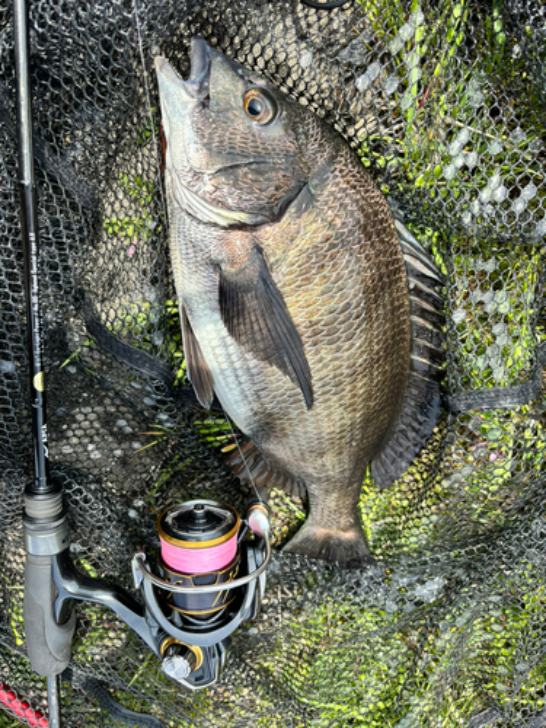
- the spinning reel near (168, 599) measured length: 18.0 centimetres
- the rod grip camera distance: 53.9 centimetres
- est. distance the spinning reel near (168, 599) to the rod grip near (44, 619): 9.3 centimetres
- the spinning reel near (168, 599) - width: 12.0 centimetres
